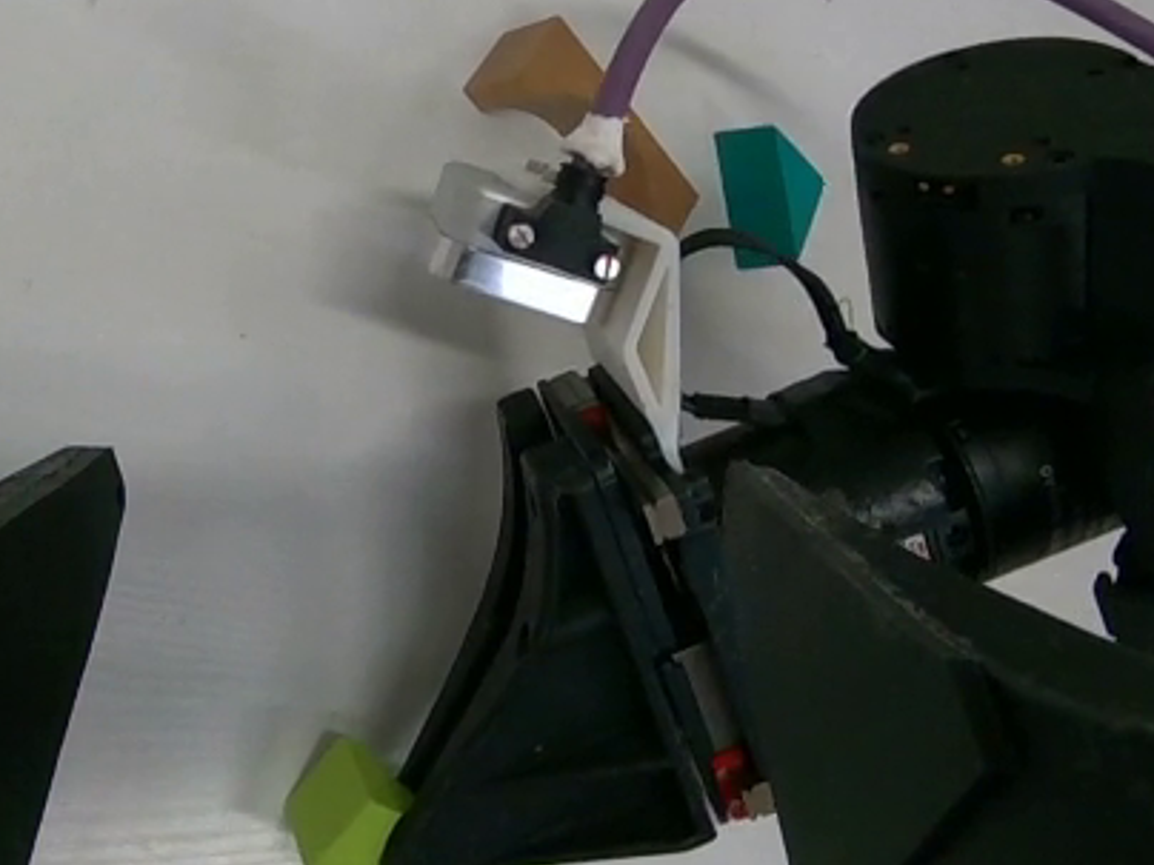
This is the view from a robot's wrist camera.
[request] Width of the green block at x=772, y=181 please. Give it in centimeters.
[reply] Probably around 3.6 cm.
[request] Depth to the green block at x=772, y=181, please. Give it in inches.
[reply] I'd say 14.7 in.
